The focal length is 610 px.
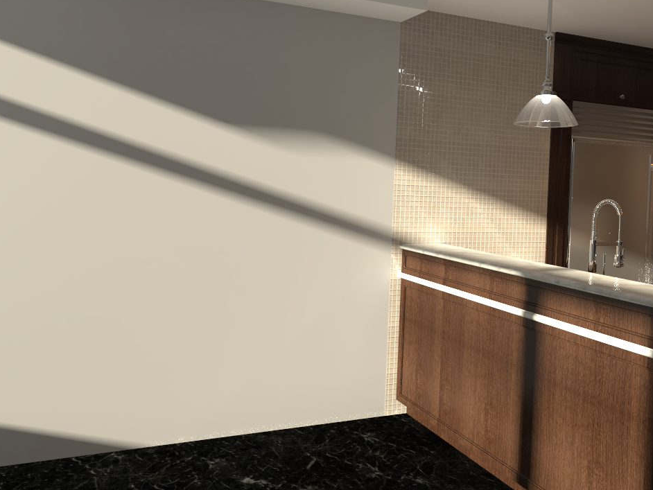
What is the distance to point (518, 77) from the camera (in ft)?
13.5

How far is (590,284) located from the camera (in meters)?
2.53

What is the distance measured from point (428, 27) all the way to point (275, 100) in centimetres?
115

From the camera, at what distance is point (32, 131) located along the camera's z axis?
9.86 feet

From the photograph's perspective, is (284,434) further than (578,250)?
No

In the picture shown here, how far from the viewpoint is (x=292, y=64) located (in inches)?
137

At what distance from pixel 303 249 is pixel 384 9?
1.49 m

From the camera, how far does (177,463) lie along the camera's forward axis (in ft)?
10.7

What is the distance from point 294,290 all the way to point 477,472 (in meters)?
1.38

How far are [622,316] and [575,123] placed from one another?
42.2 inches

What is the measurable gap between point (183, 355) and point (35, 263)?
0.91 metres

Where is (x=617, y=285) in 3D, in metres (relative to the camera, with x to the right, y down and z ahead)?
(1.19, 0.17, 2.52)

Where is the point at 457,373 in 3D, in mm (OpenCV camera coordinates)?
(712, 694, 3411)

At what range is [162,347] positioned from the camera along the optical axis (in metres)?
3.39

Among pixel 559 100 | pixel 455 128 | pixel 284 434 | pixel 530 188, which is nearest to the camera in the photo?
pixel 559 100

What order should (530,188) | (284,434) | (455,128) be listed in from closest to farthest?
(284,434), (455,128), (530,188)

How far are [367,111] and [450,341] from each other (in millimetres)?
1445

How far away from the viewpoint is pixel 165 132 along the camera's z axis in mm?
3256

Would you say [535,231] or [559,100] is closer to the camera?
[559,100]

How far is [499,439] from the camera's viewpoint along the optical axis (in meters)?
3.10

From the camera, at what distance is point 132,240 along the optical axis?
3260 mm

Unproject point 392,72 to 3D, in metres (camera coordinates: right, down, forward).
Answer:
(0.41, -1.08, 3.75)

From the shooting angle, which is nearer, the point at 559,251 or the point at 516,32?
the point at 516,32
